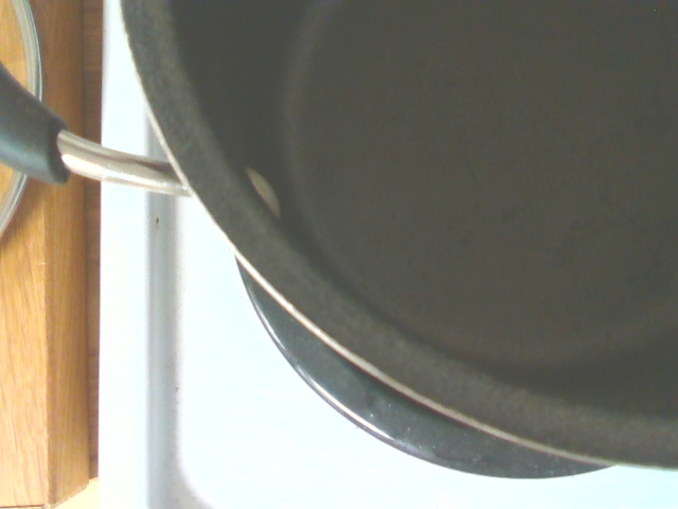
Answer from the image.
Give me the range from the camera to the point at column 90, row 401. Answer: 22.1 centimeters
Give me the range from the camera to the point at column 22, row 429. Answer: 20.8 centimeters
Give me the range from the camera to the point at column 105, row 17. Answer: 22.6 centimeters
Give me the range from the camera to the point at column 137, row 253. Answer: 21.7 centimeters
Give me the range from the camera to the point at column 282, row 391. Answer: 21.3 centimeters
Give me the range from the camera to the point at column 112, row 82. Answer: 22.4 centimeters
